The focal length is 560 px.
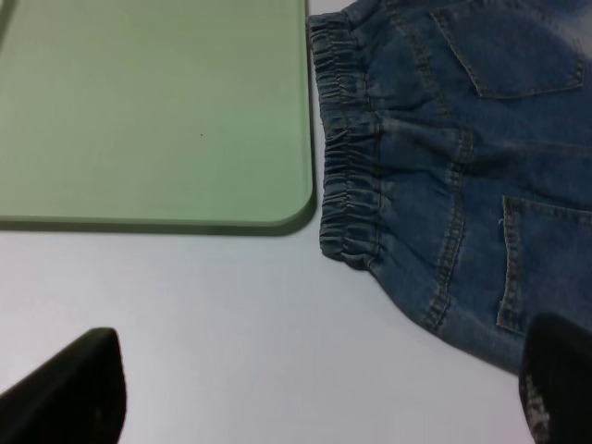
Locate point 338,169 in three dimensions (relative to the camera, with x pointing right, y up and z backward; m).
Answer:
(0.031, 0.036, -0.409)

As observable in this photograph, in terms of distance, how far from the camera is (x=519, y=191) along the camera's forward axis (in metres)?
0.412

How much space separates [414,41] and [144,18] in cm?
23.5

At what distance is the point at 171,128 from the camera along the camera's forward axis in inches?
17.29

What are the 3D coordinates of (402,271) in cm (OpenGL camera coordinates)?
(7.2, -3.5, -37.7)

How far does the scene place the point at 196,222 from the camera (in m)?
0.391

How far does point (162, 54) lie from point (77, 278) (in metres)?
0.210

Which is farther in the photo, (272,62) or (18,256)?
(272,62)

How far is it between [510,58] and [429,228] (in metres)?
0.193

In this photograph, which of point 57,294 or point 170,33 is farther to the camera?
point 170,33

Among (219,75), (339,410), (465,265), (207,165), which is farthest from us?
(219,75)

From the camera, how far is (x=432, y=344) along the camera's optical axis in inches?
14.56

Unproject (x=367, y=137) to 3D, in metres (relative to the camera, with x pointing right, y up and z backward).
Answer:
(0.052, 0.060, -0.408)

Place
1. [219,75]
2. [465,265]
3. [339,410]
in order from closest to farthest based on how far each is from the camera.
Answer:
[339,410] → [465,265] → [219,75]

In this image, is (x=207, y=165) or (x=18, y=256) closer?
(x=18, y=256)

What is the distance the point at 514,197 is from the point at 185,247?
9.38 inches

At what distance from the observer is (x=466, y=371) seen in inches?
14.28

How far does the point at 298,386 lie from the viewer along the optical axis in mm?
348

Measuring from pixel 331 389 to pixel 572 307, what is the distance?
0.167m

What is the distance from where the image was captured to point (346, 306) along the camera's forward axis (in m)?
0.378

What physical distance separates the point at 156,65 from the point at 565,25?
1.190 ft

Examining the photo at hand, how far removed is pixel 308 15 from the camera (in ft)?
1.718

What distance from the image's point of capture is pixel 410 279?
1.228 ft
